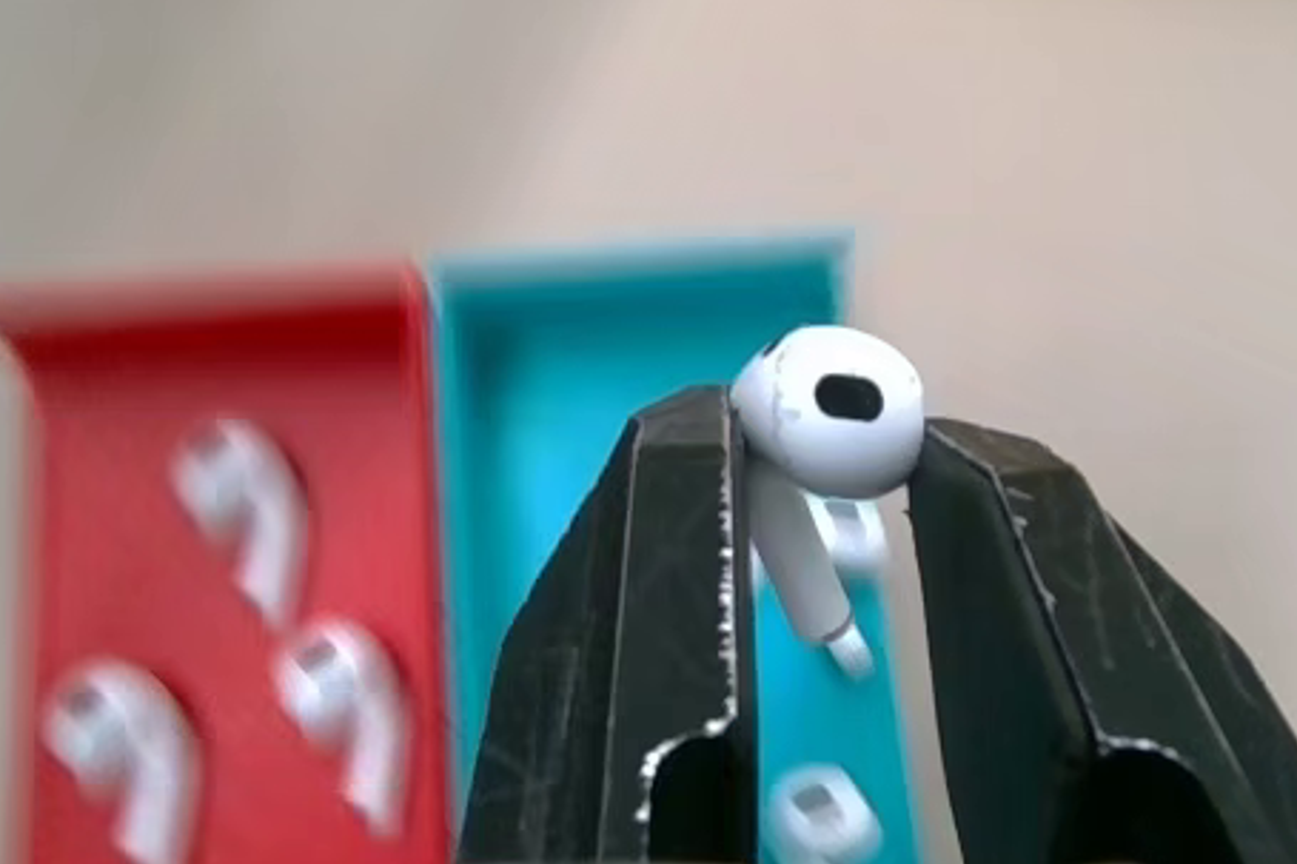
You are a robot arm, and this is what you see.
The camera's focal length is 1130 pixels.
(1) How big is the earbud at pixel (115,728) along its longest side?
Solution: approx. 1.2 inches
